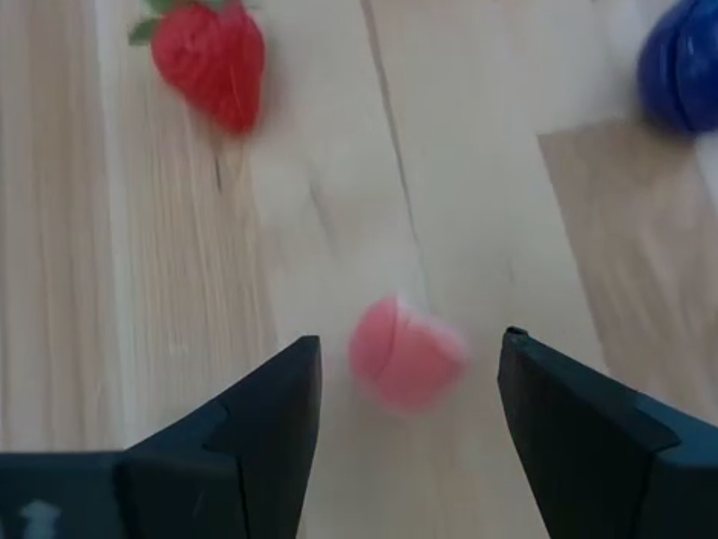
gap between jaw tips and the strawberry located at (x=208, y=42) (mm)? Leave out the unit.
96

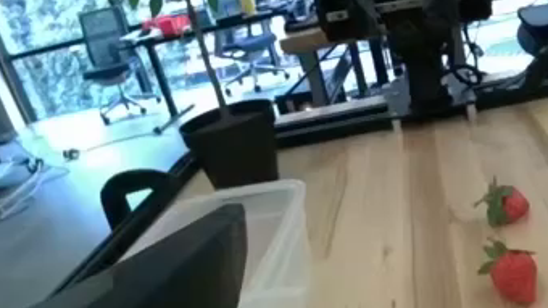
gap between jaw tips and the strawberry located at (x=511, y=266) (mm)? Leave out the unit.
278

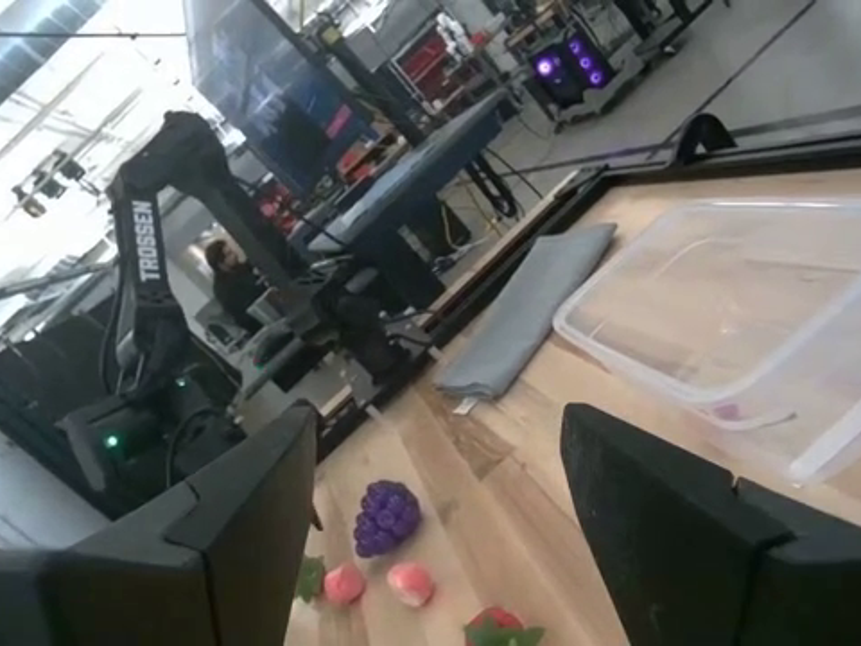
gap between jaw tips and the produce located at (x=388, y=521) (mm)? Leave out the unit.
382

